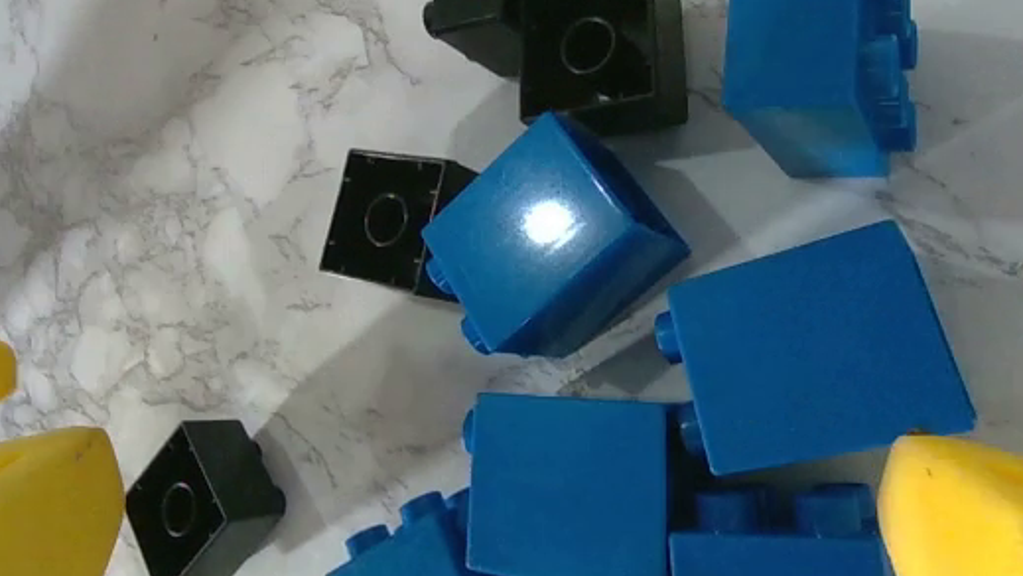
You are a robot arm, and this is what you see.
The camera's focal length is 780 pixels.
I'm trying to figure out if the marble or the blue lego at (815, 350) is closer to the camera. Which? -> the blue lego
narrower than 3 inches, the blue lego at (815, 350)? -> yes
